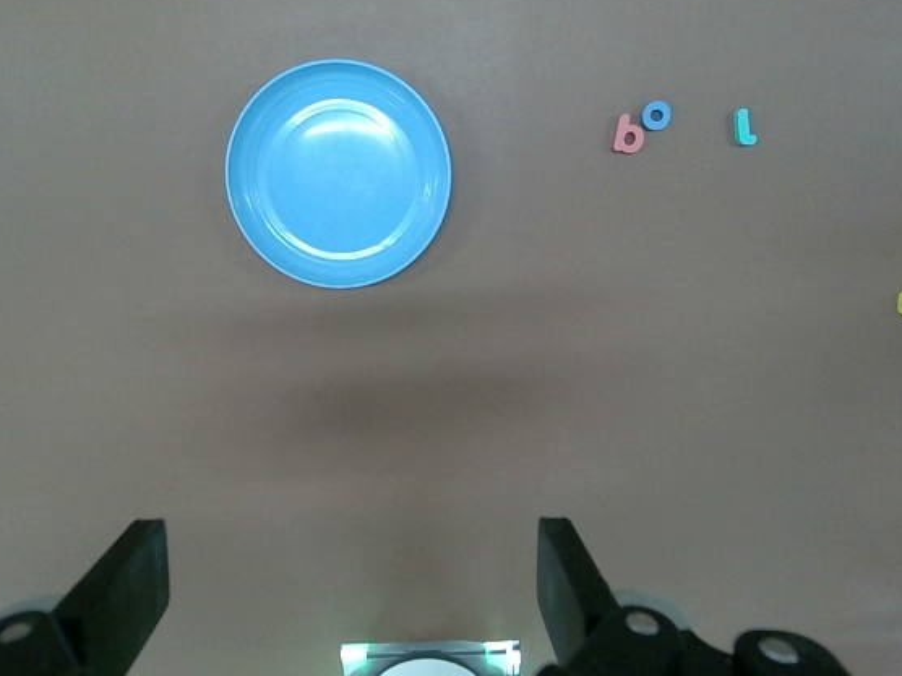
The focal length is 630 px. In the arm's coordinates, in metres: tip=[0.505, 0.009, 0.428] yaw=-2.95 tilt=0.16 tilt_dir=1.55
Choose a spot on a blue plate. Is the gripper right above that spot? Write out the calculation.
Blue plate: pixel (336, 149)
Going straight down, the gripper lands at: (398, 248)
Offset right in the image ≈ -0.054 m
Offset up in the image ≈ 0.089 m
Image right, in the arm's axes = (cos(yaw), sin(yaw)) = (cos(-2.95), sin(-2.95)) = (-0.982, -0.190)
Image up, in the arm's axes = (-sin(yaw), cos(yaw)) = (0.190, -0.982)
Move = offset right × image right + offset up × image up = -0.054 × (-0.982, -0.190) + 0.089 × (0.190, -0.982) = (0.070, -0.077) m
Goal = tip + move = (0.505, 0.009) + (0.070, -0.077) = (0.575, -0.068) m
Distance to move = √(0.070² + (-0.077)²) = 0.104 m
Lined up (within 0.02 m)? 0.104 ≥ 0.02, so no
